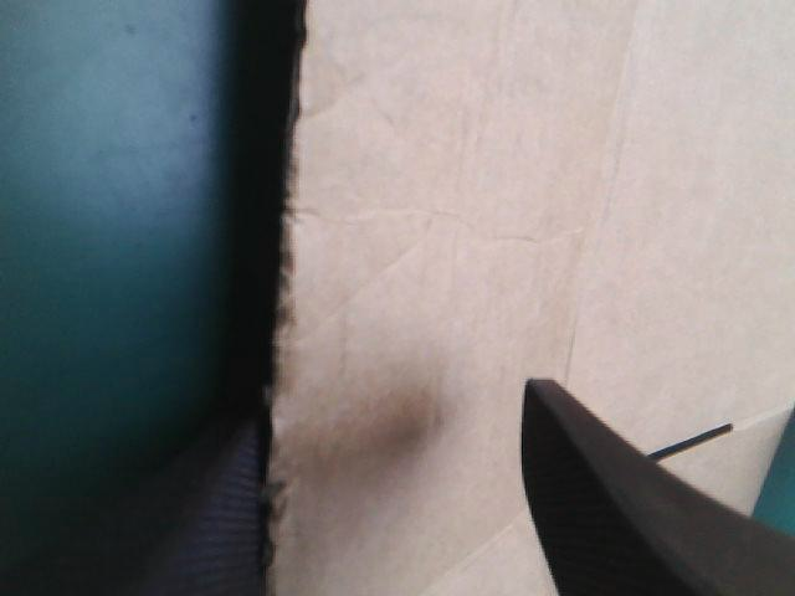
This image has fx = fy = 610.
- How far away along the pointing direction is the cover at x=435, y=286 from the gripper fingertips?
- 0.018 m
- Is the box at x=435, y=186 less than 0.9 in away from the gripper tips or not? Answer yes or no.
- No
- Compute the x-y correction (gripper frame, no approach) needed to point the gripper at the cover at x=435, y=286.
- Right by 0.008 m, up by 0.023 m
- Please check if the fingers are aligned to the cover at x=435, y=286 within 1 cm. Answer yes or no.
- No
